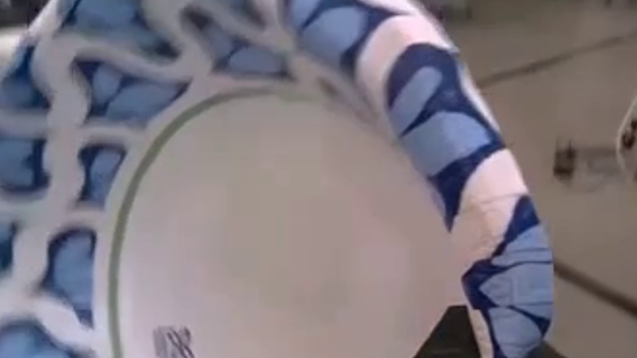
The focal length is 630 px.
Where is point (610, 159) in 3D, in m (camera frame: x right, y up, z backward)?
(1.461, 0.105, -2.981)

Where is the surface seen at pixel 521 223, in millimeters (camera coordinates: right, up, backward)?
(28, -6, -84)

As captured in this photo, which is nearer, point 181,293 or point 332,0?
point 332,0

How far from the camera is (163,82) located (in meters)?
0.165

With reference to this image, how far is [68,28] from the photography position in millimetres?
162

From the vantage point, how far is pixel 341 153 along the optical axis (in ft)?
0.476

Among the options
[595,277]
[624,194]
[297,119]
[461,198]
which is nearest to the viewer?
[461,198]

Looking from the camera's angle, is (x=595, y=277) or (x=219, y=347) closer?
(x=219, y=347)

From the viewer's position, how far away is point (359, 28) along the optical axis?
101 mm

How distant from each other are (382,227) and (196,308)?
67 millimetres

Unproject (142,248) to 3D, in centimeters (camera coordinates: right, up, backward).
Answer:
(-4.8, -2.0, -18.4)

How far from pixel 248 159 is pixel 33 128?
2.27 inches

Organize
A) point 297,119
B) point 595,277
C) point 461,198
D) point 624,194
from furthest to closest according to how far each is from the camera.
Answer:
point 624,194 > point 595,277 > point 297,119 > point 461,198

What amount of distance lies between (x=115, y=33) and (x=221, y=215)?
5.0cm

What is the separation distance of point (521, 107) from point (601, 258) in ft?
5.144

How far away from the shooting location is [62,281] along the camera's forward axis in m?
0.186

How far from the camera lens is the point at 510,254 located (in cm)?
8.2

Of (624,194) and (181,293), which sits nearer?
(181,293)

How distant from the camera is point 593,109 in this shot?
3538 millimetres

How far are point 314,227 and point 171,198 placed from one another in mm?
45

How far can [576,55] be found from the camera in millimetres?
4389

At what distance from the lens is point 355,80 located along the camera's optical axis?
10.3 cm

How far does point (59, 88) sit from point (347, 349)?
9.7 centimetres
